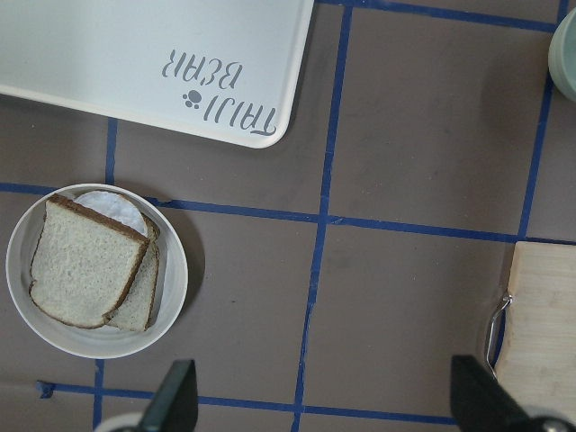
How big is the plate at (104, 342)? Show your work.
Physical span ~ 20.0 cm
Edge pixels: (6, 270), (187, 270)
Apparent span = 187 - 6 = 181 px
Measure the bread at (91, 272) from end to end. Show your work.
Physical span ~ 10.6 cm
Edge pixels: (36, 247), (128, 289)
Apparent span = sqrt((128 - 36)**2 + (289 - 247)**2) = 101 px
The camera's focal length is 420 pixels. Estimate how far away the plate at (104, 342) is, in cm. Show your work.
Depth = focal length * physical span / apparent span = 420 * 20.0 / 181 = 46.4 cm
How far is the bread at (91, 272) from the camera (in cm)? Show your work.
Depth = focal length * physical span / apparent span = 420 * 10.6 / 101 = 44.1 cm
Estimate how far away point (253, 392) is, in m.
0.514
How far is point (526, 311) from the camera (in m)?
0.490
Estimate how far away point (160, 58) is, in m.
0.451
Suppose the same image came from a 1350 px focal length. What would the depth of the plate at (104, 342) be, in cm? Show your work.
Depth = focal length * physical span / apparent span = 1350 * 20.0 / 181 = 149.2 cm
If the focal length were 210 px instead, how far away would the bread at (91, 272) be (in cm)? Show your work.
Depth = focal length * physical span / apparent span = 210 * 10.6 / 101 = 22.0 cm
